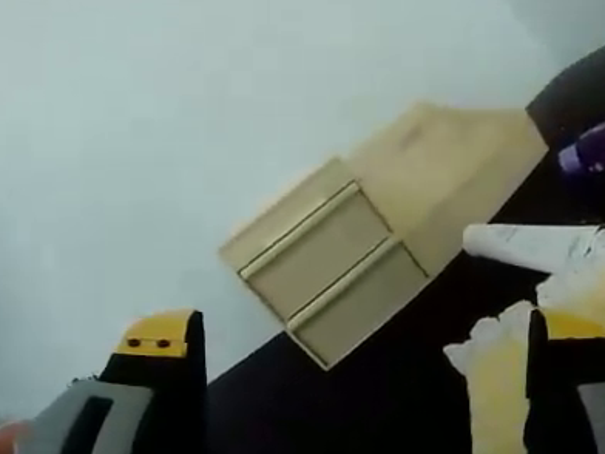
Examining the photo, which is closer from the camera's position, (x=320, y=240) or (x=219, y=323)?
(x=320, y=240)

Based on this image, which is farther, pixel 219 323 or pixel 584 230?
pixel 219 323

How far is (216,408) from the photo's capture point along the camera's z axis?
37.0 cm

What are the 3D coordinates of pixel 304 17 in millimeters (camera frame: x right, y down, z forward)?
(-8, -355, 479)

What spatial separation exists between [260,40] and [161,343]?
1.695 ft

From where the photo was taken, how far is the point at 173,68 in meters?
0.469

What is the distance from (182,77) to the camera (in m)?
0.471

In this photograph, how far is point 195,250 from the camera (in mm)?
486

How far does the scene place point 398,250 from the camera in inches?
11.24

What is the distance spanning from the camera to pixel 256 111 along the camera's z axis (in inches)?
19.00

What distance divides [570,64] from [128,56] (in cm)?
91.2

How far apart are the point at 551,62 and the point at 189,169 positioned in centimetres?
79.3

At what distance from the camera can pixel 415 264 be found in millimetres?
288

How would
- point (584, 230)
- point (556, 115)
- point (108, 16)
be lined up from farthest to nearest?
point (108, 16) → point (556, 115) → point (584, 230)

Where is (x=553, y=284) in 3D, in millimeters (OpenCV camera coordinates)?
(123, 36, 127)

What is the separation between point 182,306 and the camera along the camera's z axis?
0.489m

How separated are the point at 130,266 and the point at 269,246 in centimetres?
33.0

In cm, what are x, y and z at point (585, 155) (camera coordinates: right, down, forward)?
(22.4, -4.8, 18.3)

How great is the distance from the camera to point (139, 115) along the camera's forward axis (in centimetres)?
46.9

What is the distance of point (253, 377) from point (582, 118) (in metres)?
0.529

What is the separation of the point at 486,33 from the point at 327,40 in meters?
0.346

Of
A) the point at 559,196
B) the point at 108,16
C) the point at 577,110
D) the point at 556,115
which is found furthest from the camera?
the point at 108,16

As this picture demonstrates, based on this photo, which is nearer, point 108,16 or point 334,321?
point 334,321
